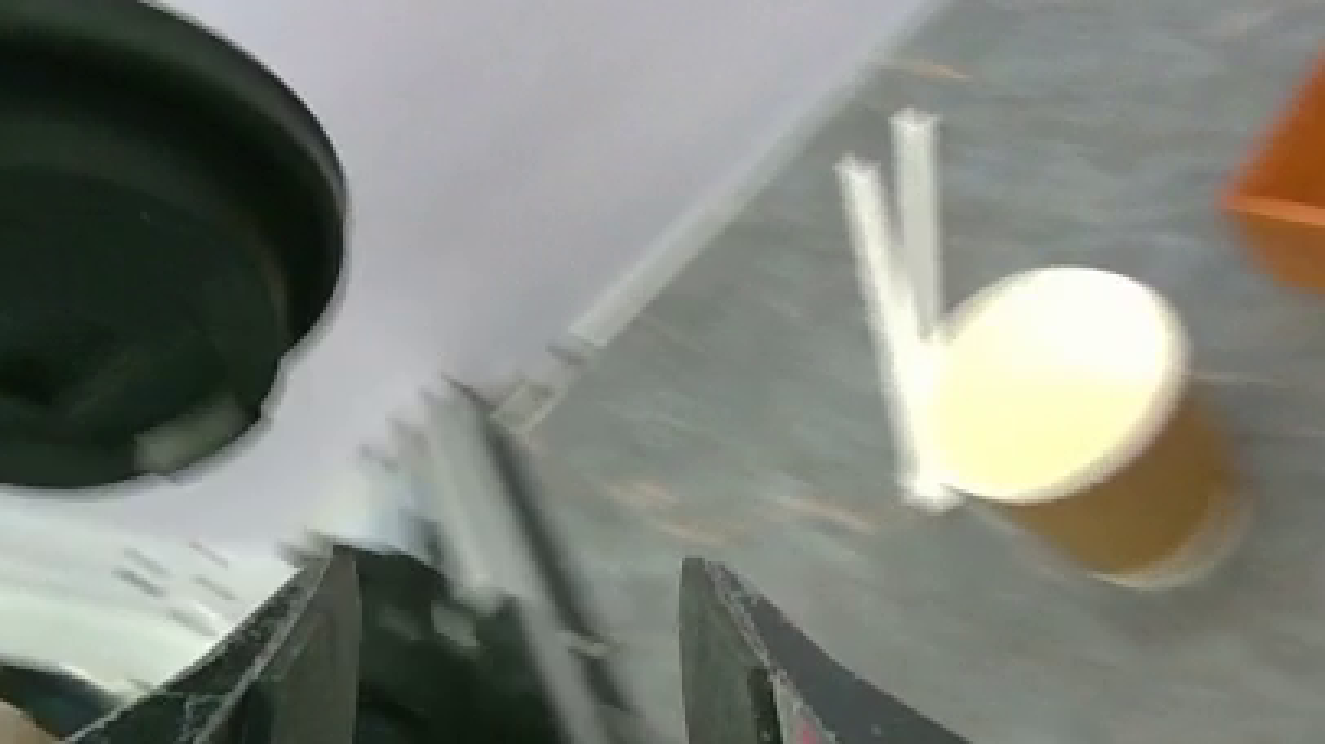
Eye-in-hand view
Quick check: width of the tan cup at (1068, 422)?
I'd say 7.9 centimeters.
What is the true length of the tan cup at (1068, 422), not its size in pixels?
11.7 centimeters or so.
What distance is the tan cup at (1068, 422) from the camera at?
It's 40.4 centimeters away.
